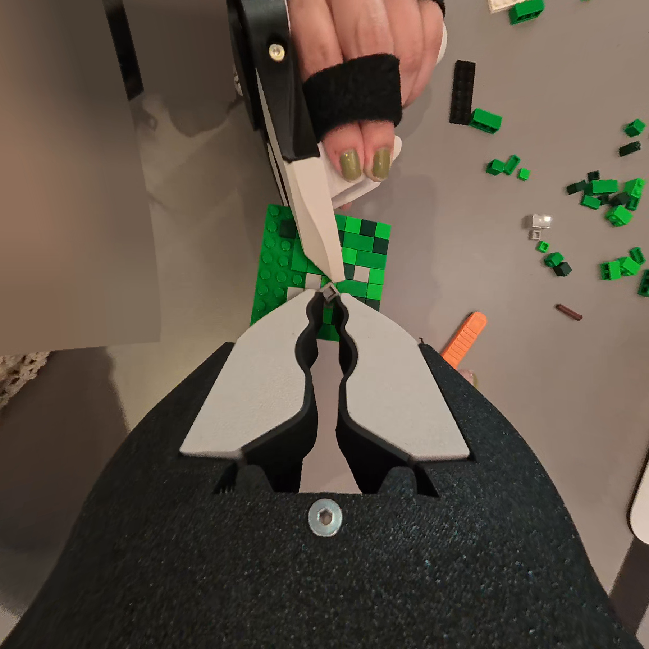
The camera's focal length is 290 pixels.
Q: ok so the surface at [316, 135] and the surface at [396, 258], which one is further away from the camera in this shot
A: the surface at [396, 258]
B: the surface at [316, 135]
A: A
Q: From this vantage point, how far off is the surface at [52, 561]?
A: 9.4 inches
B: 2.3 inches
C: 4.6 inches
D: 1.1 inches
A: A
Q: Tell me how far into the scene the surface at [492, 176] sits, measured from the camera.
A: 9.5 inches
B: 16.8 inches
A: A
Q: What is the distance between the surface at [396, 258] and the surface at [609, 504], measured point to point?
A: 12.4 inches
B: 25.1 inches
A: A
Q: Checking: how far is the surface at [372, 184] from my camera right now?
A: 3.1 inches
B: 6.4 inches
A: B
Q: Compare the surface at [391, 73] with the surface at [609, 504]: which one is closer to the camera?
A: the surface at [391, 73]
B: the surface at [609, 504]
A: A
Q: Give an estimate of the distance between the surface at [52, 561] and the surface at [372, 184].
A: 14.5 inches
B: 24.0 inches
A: A
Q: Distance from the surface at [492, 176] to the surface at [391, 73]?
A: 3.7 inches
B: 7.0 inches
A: B
